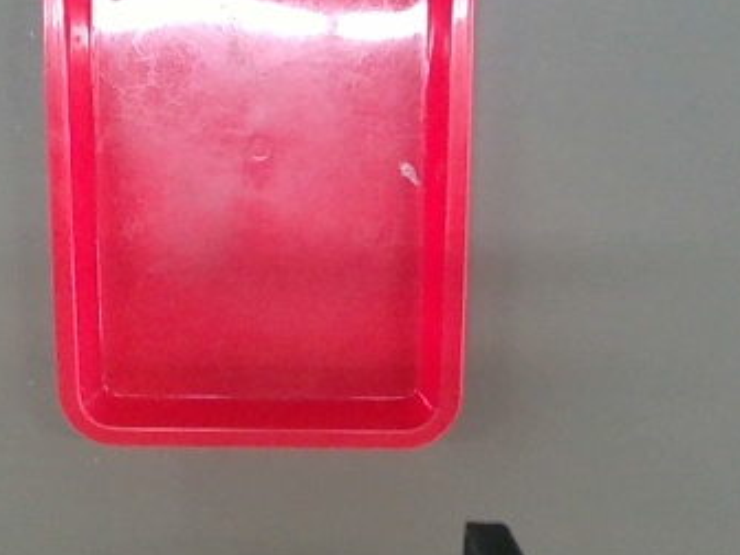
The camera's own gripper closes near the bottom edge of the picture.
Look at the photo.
### how much the gripper must go left-right, up-down and front-back for touching the red tray @ column 260, row 84 (centimetres)?
Right: 0.3cm, then up: 10.9cm, then forward: 40.5cm

